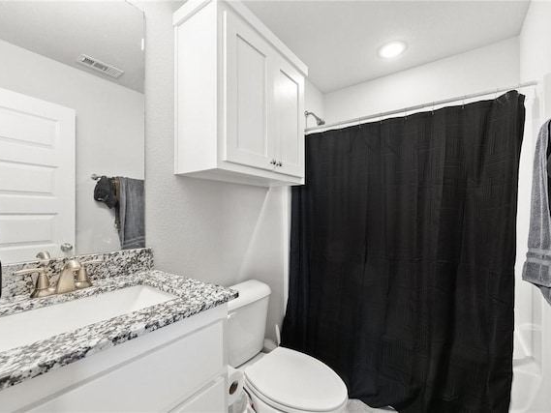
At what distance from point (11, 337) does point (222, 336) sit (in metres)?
0.55

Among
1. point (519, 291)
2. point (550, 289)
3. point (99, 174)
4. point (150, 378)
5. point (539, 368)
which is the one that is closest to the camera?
point (150, 378)

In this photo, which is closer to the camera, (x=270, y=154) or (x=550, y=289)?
(x=550, y=289)

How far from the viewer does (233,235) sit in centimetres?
155

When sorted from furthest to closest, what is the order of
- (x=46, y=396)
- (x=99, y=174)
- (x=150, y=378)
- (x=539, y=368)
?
1. (x=539, y=368)
2. (x=99, y=174)
3. (x=150, y=378)
4. (x=46, y=396)

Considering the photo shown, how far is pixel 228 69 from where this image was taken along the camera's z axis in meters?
1.05

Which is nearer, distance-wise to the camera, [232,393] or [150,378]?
[150,378]

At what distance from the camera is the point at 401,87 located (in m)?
2.05

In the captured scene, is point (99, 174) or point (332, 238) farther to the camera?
point (332, 238)

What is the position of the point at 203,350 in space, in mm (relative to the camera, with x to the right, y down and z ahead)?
(-209, 423, 742)

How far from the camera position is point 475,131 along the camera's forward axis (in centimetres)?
129

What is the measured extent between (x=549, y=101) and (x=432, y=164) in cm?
51

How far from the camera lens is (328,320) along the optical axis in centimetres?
173

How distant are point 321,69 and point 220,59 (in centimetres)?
125

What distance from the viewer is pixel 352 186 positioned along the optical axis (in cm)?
167

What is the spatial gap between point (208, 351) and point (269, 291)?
0.79m

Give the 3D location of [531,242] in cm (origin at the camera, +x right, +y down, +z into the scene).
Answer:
(94, 13, 91)

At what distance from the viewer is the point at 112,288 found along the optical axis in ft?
2.96

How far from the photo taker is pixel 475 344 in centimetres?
127

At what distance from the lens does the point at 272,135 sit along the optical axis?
1.31 metres

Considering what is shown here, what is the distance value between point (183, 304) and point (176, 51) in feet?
3.76

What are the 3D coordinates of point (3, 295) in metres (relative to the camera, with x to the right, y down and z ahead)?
(-0.83, 0.27, 0.79)

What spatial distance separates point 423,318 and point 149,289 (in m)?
1.42
